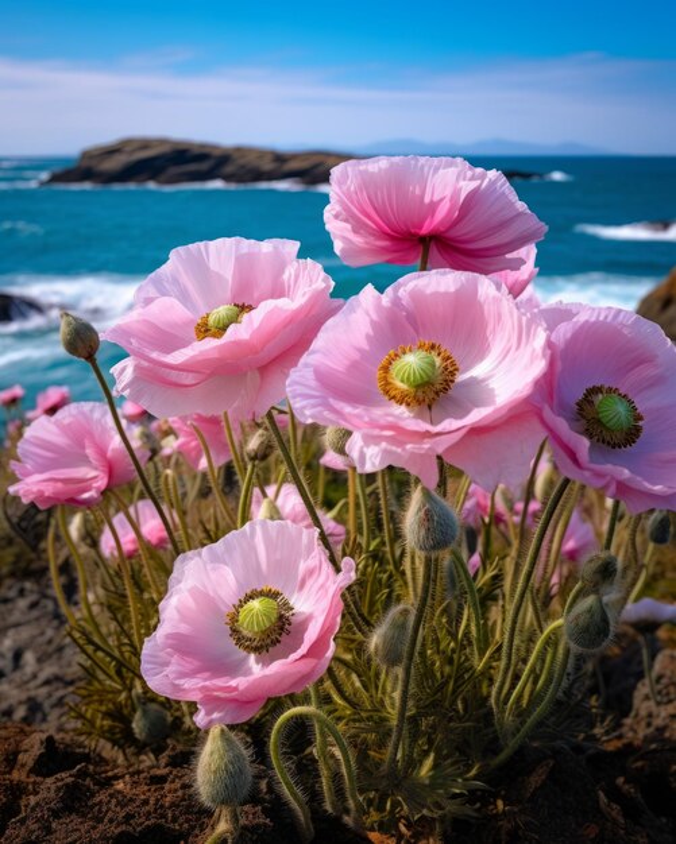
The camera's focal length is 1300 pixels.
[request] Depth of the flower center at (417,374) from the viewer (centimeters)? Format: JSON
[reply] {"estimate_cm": 42.1}
